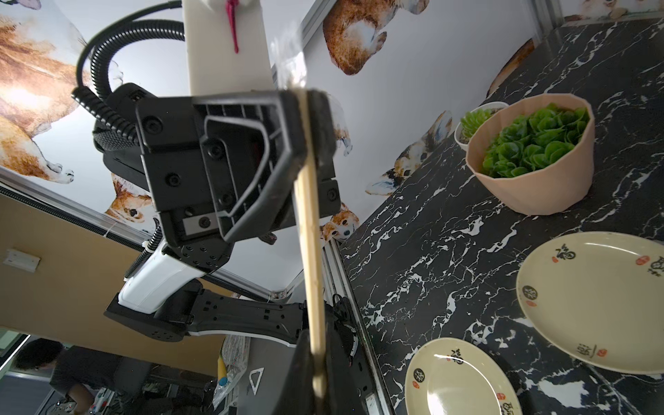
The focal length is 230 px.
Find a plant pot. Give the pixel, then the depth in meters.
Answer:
(531, 158), 0.295 meters

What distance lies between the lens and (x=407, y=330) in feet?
1.415

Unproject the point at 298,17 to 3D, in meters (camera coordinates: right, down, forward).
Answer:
(-0.045, -0.352, 0.454)

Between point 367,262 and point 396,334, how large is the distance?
182 mm

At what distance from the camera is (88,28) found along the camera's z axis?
1.363 feet

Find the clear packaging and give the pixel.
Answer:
(292, 64)

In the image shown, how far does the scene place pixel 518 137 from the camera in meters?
0.316

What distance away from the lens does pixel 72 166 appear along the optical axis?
0.509m

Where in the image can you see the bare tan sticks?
(310,251)

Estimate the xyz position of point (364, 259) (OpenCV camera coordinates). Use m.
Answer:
(0.109, 0.120, 0.606)

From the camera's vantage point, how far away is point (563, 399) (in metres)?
0.260

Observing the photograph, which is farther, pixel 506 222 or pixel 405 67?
pixel 405 67

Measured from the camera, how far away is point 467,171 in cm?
49.8

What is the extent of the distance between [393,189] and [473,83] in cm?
31.7

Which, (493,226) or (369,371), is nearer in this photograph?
(493,226)

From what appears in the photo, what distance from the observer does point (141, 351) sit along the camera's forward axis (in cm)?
102.3

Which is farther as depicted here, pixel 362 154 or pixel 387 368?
pixel 362 154

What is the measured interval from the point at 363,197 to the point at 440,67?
0.353m

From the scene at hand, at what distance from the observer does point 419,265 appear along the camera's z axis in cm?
47.8

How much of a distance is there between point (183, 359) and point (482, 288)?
1.298m
